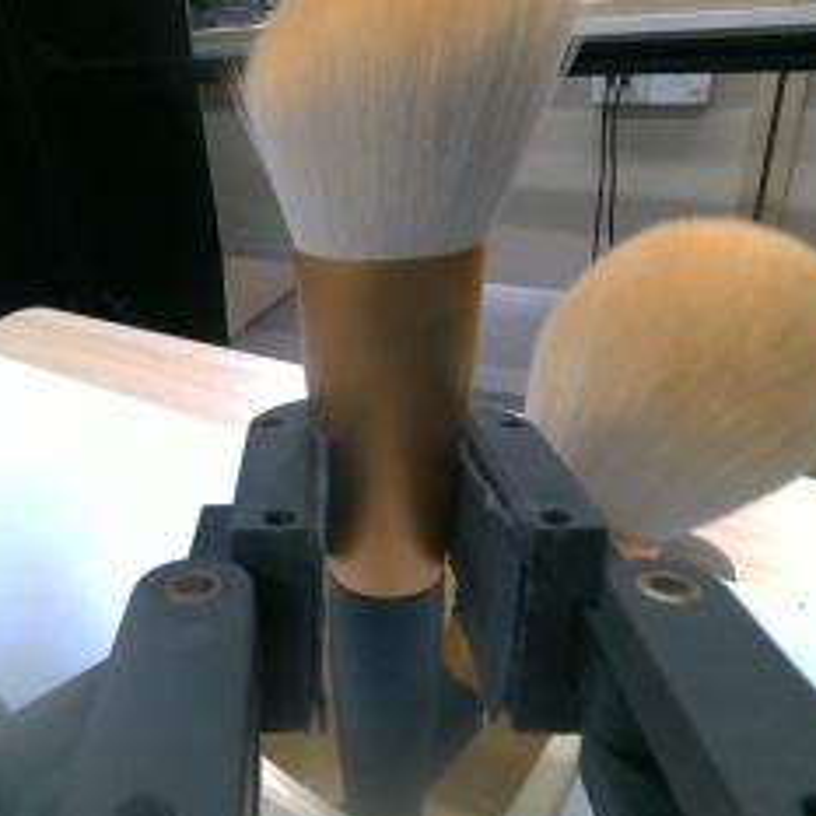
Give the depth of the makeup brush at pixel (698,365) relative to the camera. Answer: Approximately 4in.
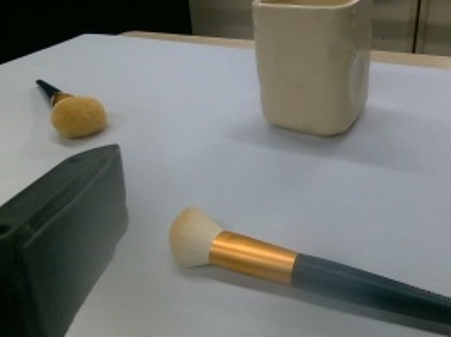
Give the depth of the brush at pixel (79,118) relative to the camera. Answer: Approximately 13in.
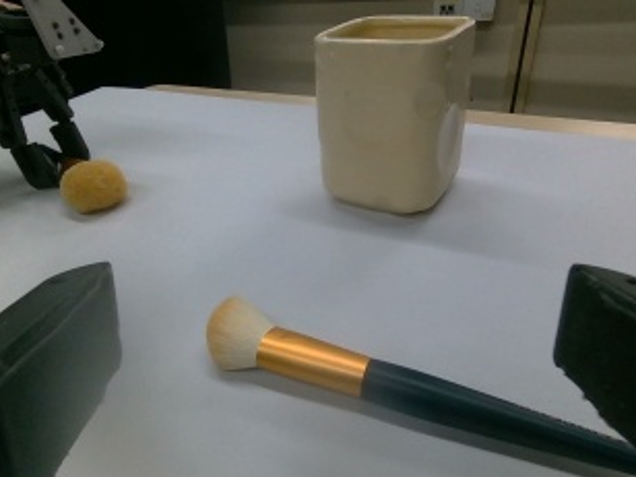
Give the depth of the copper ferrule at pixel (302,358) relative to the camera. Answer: Approximately 7in.
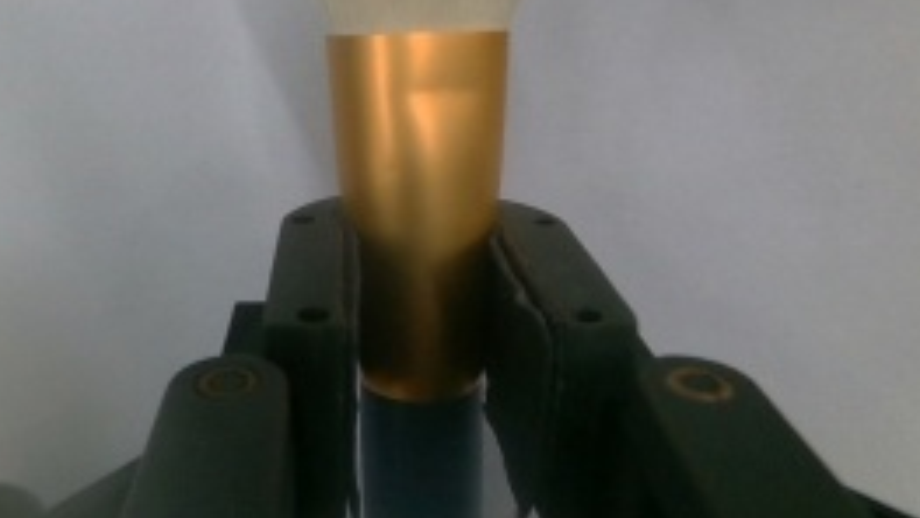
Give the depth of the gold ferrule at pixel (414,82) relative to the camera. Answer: Approximately 3in.
